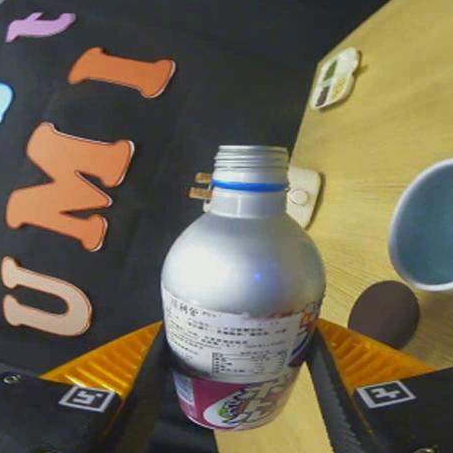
Does the bottle at [242, 273] stretch wider than 8.7 cm? (yes/no) No.
The bottle at [242, 273] is how far from the camera? Round it. Tell me briefly. Around 10 cm.
How far does the round dark brown coaster at [384, 310] lie from the point of view of this shot? Round it. Tell me briefly. Estimated at 27 cm.
